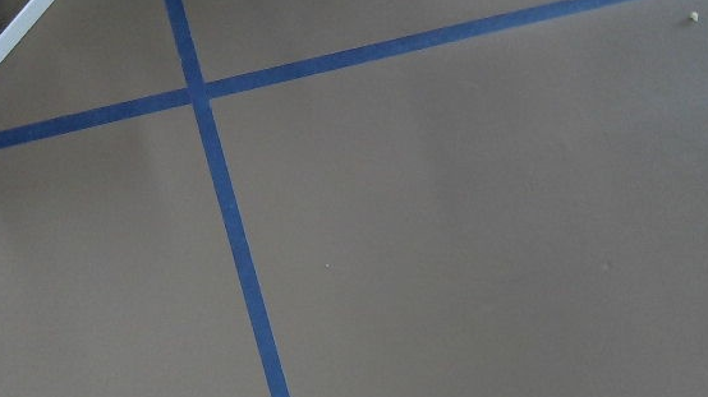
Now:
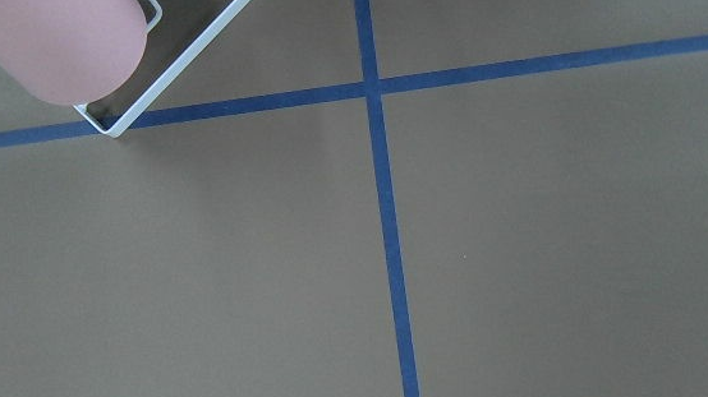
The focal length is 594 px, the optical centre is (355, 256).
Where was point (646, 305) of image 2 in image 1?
[526, 291]
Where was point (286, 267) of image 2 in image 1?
[124, 307]
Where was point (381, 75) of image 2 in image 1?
[207, 79]
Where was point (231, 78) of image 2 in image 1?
[32, 99]
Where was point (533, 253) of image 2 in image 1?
[400, 252]
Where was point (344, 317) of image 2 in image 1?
[200, 354]
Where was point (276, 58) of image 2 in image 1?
[83, 71]
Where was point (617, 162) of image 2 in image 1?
[473, 144]
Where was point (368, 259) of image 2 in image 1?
[219, 284]
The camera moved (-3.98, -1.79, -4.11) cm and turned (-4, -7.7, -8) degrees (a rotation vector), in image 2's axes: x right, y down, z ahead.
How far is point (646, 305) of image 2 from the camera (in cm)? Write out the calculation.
In image 1: (526, 291)
Lens distortion: small
Corrected for the turn = (526, 291) rotated by (4, 7.7, 8) degrees = (611, 281)
Shift in x = 611 − 646 = -35 px
Pixels from centre = 611 − 355 = 256 px
Depth = (focal length × move right − pixels from centre × move ahead) ÷ shift = (594 × (-3.98) − 256 × (-4.11)) ÷ (-35) = (-2364.12 − (-1052.16)) ÷ (-35) = -1311.96 ÷ (-35) = 37.5 cm
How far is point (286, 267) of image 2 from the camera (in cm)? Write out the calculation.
In image 1: (124, 307)
Lens distortion: small
Corrected for the turn = (124, 307) rotated by (4, 7.7, 8) degrees = (210, 238)
Shift in x = 210 − 286 = -76 px
Pixels from centre = 210 − 355 = -145 px
Depth = (focal length × move right − pixels from centre × move ahead) ÷ shift = (594 × (-3.98) − (-145) × (-4.11)) ÷ (-76) = (-2364.12 − 595.95) ÷ (-76) = -2960.07 ÷ (-76) = 38.9 cm
